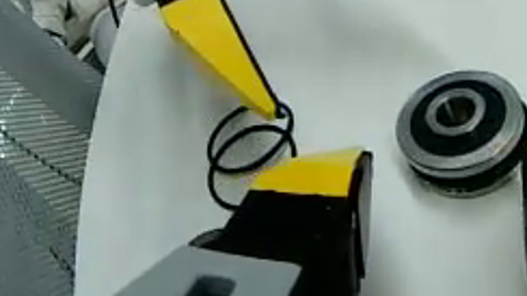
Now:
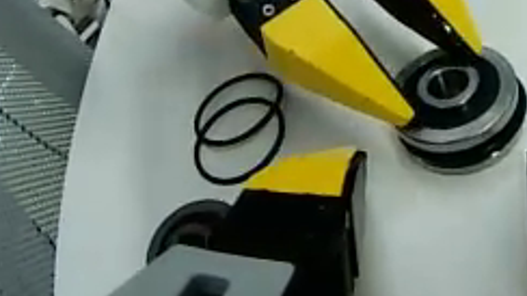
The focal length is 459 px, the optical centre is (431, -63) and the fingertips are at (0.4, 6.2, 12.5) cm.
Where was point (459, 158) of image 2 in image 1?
[467, 184]
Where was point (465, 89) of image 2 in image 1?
[472, 116]
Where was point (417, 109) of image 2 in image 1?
[426, 136]
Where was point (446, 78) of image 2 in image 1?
[453, 106]
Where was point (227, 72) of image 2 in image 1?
[238, 99]
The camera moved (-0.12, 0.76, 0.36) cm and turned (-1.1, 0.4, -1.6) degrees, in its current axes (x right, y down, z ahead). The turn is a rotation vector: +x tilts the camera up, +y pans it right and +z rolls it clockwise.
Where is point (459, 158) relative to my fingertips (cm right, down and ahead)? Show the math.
Same point in image 1: (467, 184)
Lens distortion: too large to triangulate
Estimated depth ≈ 12.4 cm
Right of the camera ≈ 0.8 cm
Down from the camera ≈ 6.5 cm
From the fingertips = (right, down, depth) - fingertips = (0.8, 6.5, 12.4) - (0.4, 6.2, 12.5) = (0.4, 0.3, -0.1) cm
Between the fingers? yes
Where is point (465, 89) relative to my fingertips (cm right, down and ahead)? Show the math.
Same point in image 1: (472, 116)
Lens distortion: too large to triangulate
Estimated depth ≈ 13.2 cm
Right of the camera ≈ 1.0 cm
Down from the camera ≈ 4.6 cm
From the fingertips = (right, down, depth) - fingertips = (1.0, 4.6, 13.2) - (0.4, 6.2, 12.5) = (0.6, -1.6, 0.7) cm
Between the fingers? maybe
